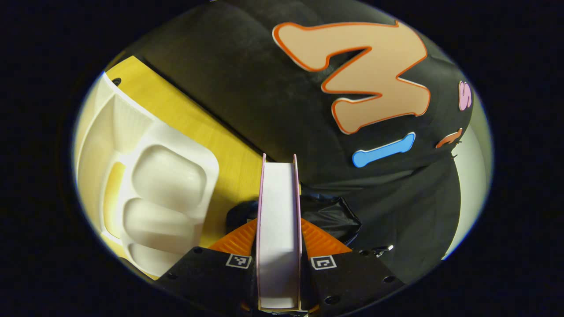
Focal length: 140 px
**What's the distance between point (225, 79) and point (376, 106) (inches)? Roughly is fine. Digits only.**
13

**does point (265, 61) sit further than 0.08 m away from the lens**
yes

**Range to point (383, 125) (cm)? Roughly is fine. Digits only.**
27

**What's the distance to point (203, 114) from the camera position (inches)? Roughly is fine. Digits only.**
14

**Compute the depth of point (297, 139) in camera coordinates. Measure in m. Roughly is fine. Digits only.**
0.38

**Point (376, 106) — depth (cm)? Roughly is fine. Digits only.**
22

